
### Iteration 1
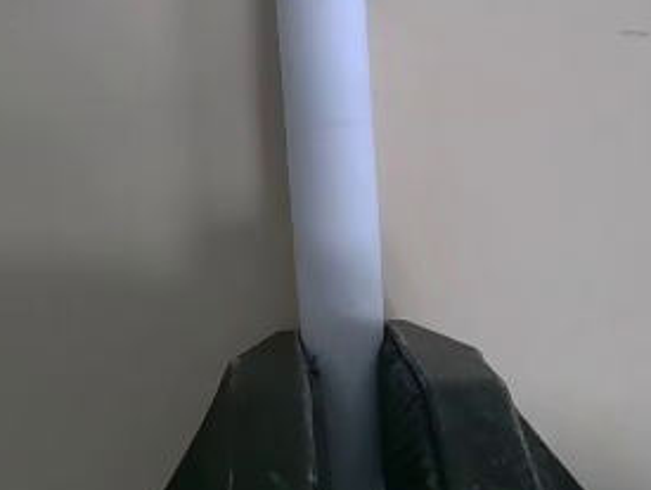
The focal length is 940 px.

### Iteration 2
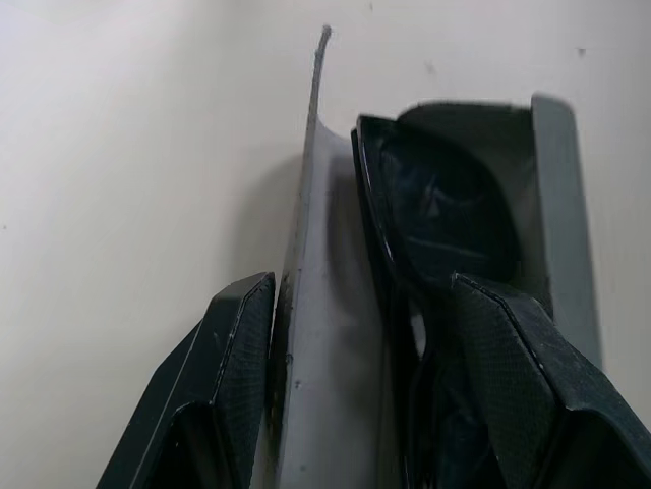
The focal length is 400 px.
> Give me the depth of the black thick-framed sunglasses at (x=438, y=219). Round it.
13 centimetres.
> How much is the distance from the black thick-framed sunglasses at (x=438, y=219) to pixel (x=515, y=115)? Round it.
4 centimetres.
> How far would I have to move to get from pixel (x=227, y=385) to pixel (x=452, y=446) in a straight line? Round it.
6 centimetres.
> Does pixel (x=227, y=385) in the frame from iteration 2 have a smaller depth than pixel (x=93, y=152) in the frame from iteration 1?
Yes.
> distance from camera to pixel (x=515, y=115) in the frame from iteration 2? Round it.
13 centimetres.
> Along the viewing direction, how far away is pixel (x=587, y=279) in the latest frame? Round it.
11 centimetres.
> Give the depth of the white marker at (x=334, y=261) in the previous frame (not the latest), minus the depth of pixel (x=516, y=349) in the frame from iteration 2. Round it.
3 centimetres.
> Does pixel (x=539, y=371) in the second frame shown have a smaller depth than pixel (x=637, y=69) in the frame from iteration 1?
Yes.
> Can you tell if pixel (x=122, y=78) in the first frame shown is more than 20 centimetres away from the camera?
No.
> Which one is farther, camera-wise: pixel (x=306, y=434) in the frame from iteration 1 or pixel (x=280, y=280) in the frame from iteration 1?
Pixel (x=280, y=280) in the frame from iteration 1.
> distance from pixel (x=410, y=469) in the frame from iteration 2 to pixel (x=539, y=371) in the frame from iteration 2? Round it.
5 centimetres.
